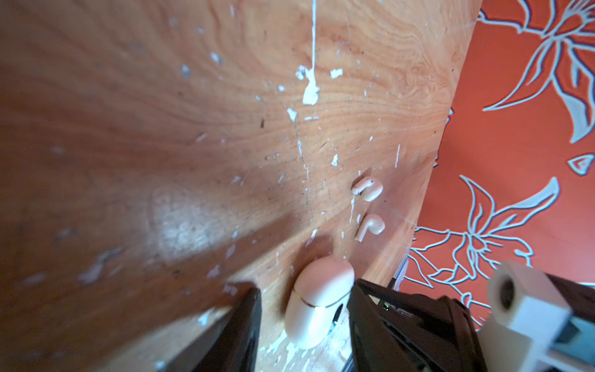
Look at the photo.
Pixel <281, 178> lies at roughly 8.7 centimeters from the camera.
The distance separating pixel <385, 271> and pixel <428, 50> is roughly 32.8 centimeters.
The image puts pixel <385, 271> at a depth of 38.1 centimeters.
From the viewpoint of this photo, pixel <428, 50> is 21.3 centimeters away.
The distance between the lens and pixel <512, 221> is 52.8 centimeters.
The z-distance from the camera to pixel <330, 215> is 13.5 centimeters.
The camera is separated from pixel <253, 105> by 6.7 centimeters.
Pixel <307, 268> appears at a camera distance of 11.7 centimeters.
